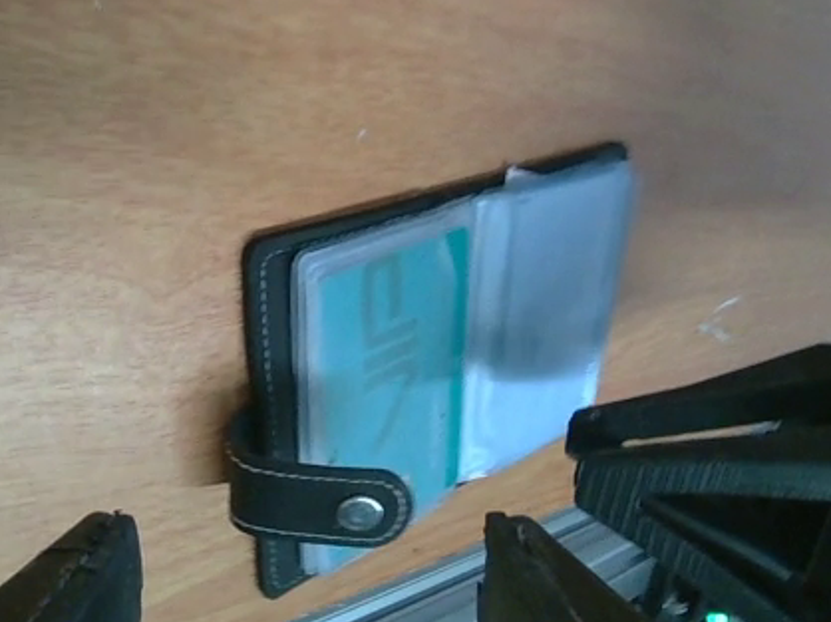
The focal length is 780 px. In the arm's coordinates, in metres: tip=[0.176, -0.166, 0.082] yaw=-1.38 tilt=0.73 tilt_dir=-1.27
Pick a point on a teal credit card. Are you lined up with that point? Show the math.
Teal credit card: pixel (386, 311)
Where the gripper would land, going straight down: (43, 342)
Gap right in the picture ≈ 0.084 m
Gap up in the picture ≈ -0.013 m (measured in the arm's xy plane; from this camera angle, the point appears above the landing spot)
Picture right, in the arm's axes = (cos(yaw), sin(yaw)) = (cos(-1.38), sin(-1.38)) = (0.190, -0.982)
Picture up, in the arm's axes = (-sin(yaw), cos(yaw)) = (0.982, 0.190)
Move = gap right × picture right + gap up × picture up = 0.084 × (0.190, -0.982) + (-0.013) × (0.982, 0.190) = (0.003, -0.085) m
Target = tip + move = (0.176, -0.166) + (0.003, -0.085) = (0.179, -0.251) m
Distance to move = √(0.003² + (-0.085)²) = 0.085 m
Lined up (within 0.02 m)? 0.085 ≥ 0.02, so no
